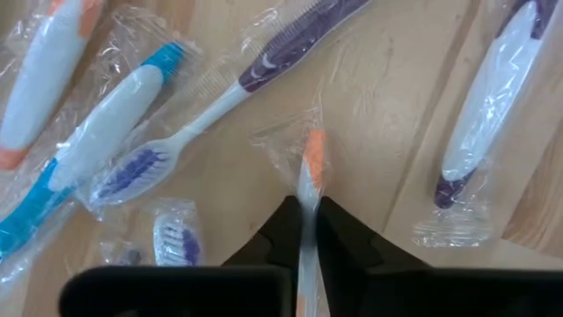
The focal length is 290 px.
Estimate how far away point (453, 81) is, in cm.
9.5
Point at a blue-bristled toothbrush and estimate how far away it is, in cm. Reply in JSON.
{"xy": [91, 146], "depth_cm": 9.8}
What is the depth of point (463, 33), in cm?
9.2
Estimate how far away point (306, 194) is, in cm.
10.0
